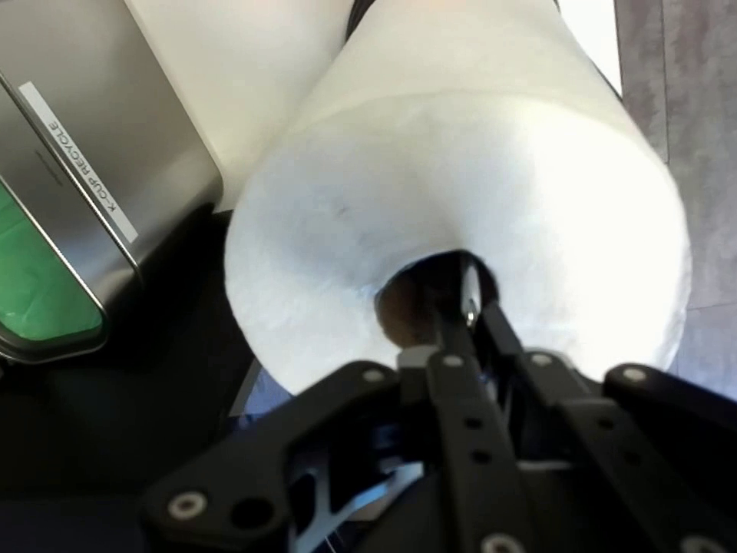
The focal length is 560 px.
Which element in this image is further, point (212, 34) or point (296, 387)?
point (212, 34)

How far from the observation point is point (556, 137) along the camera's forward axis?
0.456 ft

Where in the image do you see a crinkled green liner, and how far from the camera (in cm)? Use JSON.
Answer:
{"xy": [41, 285], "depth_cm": 42.6}

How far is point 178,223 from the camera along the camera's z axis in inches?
18.39

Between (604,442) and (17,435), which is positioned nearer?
(604,442)

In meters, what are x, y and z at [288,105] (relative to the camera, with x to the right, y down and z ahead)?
(-0.070, -0.150, 0.493)

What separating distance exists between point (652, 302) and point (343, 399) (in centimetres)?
10.4

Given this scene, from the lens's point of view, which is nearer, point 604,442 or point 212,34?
point 604,442

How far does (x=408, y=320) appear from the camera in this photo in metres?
0.188

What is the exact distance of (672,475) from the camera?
85 millimetres

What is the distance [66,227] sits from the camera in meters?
0.364

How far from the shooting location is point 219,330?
0.382 metres

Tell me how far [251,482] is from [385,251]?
3.65 inches

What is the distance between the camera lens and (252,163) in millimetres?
532

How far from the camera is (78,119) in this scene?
15.32 inches

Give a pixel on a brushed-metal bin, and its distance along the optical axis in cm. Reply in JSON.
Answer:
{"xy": [109, 100], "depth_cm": 41.9}

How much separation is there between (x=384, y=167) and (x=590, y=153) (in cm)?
5.2

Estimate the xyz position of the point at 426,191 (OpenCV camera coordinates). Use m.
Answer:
(0.016, -0.023, 0.154)

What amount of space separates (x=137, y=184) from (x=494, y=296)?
345mm
